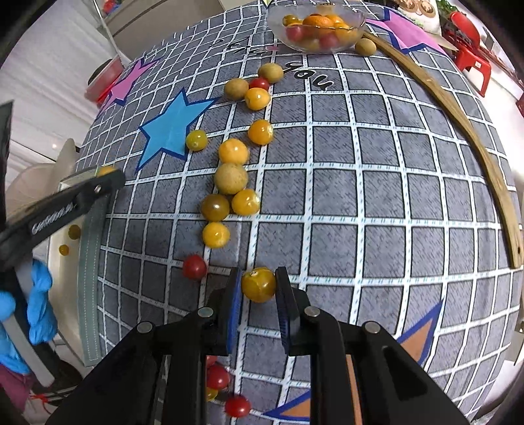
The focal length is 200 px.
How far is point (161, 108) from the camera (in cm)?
22.9
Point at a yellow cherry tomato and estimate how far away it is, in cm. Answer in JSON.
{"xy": [258, 284], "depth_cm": 10.7}
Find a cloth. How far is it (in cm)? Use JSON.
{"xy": [281, 191], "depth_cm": 15.2}
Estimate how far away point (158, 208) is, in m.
0.185
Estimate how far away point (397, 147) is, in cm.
12.9
